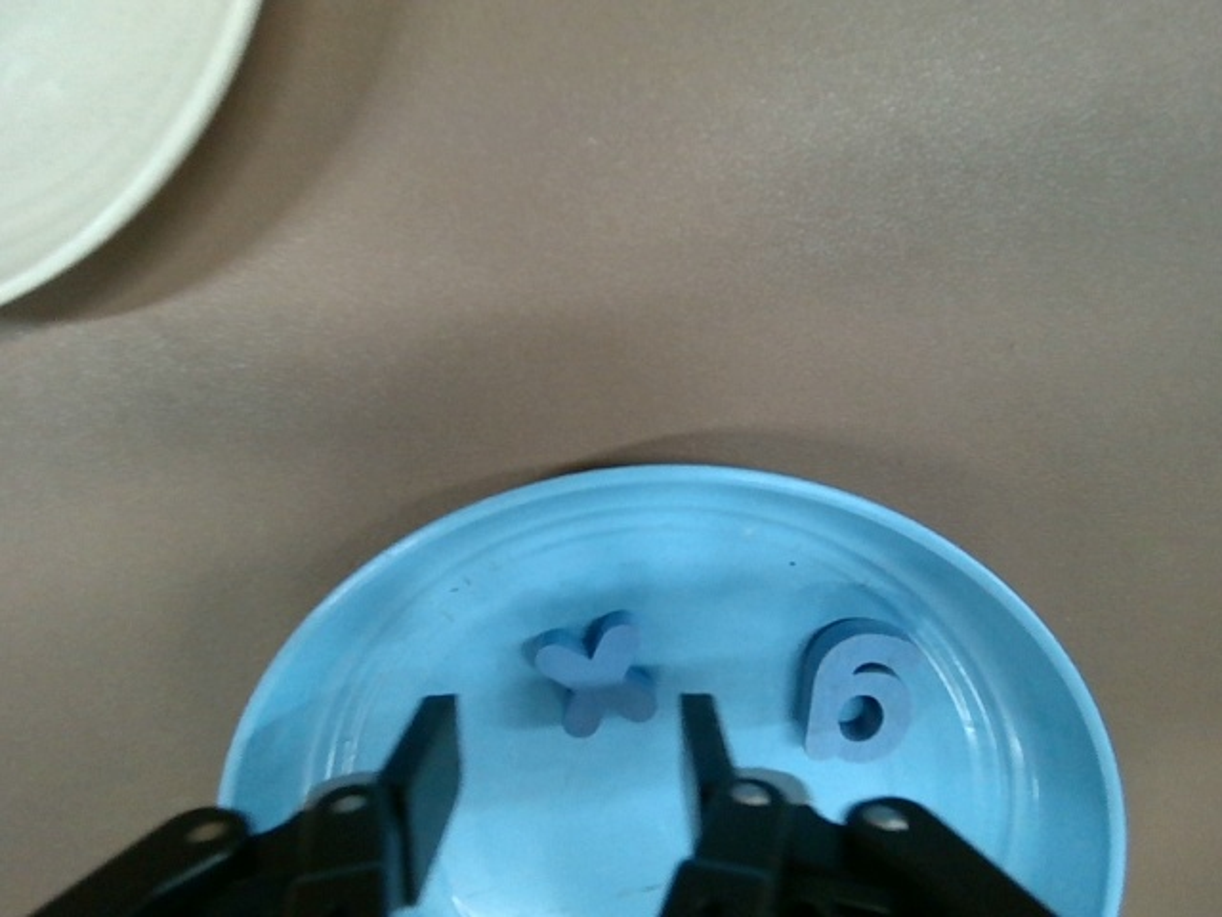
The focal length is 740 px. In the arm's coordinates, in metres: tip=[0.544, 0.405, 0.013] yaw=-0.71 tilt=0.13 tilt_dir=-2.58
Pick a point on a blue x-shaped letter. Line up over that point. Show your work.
Blue x-shaped letter: pixel (596, 673)
Where the gripper would land: (568, 717)
Gap right in the picture ≈ 0.006 m
Gap up in the picture ≈ 0.009 m
Picture right, in the arm's axes = (cos(yaw), sin(yaw)) = (cos(-0.71), sin(-0.71)) = (0.758, -0.652)
Picture up, in the arm's axes = (-sin(yaw), cos(yaw)) = (0.652, 0.758)
Move = gap right · picture right + gap up · picture up = 0.006 · (0.758, -0.652) + 0.009 · (0.652, 0.758) = (0.010, 0.003) m
New position = tip + move = (0.544, 0.405) + (0.010, 0.003) = (0.554, 0.408) m
Length of the move = √(0.010² + 0.003²) = 0.010 m
Lined up before moving (within 0.02 m)? 0.010 < 0.02, so yes
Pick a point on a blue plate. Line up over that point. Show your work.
Blue plate: pixel (993, 631)
Where the gripper would land: (568, 717)
Gap right in the picture ≈ 0.091 m
Gap up in the picture ≈ 0.023 m
Picture right, in the arm's axes = (cos(yaw), sin(yaw)) = (cos(-0.71), sin(-0.71)) = (0.758, -0.652)
Picture up, in the arm's axes = (-sin(yaw), cos(yaw)) = (0.652, 0.758)
Move = gap right · picture right + gap up · picture up = 0.091 · (0.758, -0.652) + 0.023 · (0.652, 0.758) = (0.084, -0.042) m
New position = tip + move = (0.544, 0.405) + (0.084, -0.042) = (0.628, 0.363) m
Length of the move = √(0.084² + (-0.042)²) = 0.094 m
Lined up before moving (within 0.02 m)? 0.094 ≥ 0.02, so no
